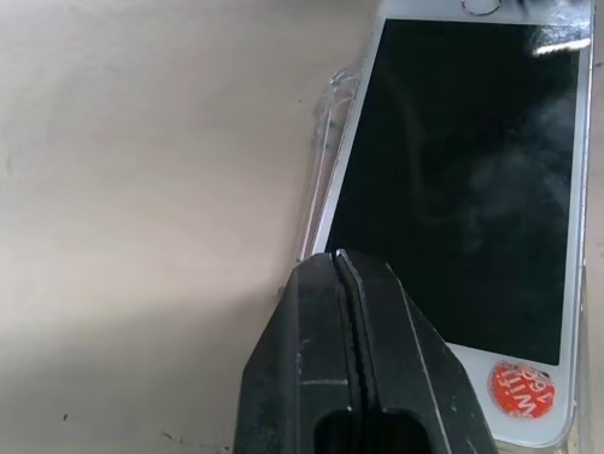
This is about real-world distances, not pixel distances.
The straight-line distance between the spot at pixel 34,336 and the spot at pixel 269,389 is 3.0 in.
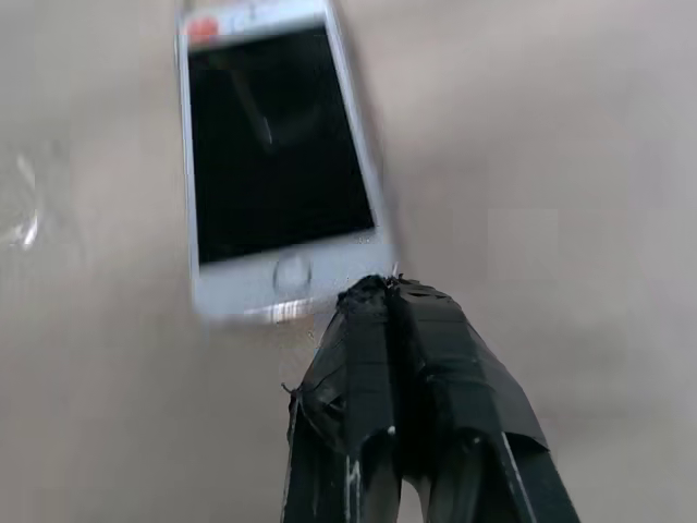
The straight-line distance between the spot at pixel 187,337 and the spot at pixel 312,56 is 4.0 in.
